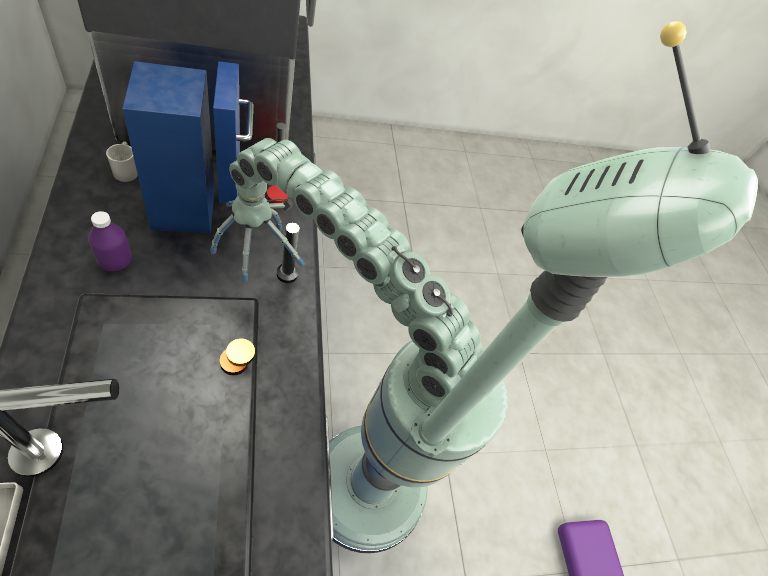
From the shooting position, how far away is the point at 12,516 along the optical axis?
1064 mm

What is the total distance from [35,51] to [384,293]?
2.62 m

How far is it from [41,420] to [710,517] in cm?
273.3

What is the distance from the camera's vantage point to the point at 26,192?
2544 mm

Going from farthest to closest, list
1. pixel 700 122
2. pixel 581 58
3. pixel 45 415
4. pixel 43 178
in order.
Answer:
pixel 700 122 → pixel 581 58 → pixel 43 178 → pixel 45 415

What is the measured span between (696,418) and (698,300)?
83.5cm

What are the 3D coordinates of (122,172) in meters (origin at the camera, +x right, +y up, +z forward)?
(-0.797, 0.352, 1.580)

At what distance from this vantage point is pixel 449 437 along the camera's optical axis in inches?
44.17

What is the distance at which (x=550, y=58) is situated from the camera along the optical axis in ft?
10.45

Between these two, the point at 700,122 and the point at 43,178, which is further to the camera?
the point at 700,122

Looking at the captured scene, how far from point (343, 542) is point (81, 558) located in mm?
984

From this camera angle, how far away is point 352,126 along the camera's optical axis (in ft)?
11.10

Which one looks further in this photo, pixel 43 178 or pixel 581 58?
pixel 581 58

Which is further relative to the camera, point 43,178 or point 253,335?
point 43,178

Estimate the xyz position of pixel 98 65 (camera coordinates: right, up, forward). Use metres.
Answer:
(-0.799, 0.623, 1.451)

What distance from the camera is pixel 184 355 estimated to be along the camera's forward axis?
1319mm

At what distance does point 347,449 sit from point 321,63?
2.23 meters

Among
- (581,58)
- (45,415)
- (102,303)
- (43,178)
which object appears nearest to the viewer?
(45,415)

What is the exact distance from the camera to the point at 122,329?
132.0 cm

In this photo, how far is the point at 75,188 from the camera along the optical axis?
5.132 feet

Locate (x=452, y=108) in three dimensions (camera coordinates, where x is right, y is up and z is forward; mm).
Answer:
(453, 1187, 3428)

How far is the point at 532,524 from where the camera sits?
2225mm

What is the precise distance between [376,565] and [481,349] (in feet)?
4.30
